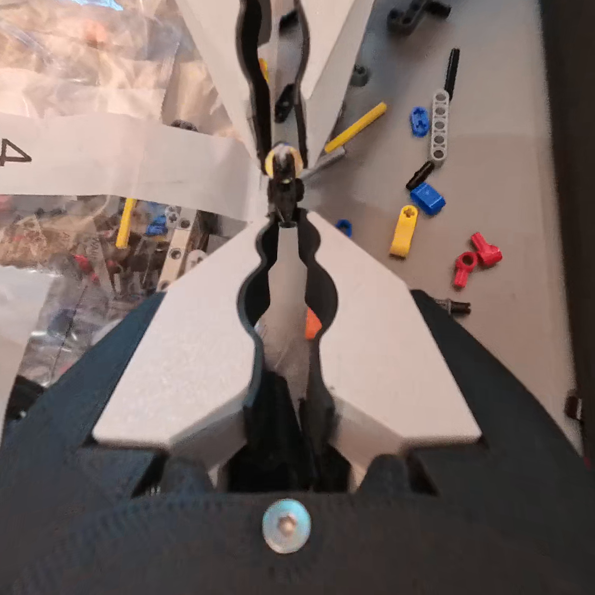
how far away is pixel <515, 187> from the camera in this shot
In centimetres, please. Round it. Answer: 18
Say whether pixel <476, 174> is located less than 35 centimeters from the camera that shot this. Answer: yep
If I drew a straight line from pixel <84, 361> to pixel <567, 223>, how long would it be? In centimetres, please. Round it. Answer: 19
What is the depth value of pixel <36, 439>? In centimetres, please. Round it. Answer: 7
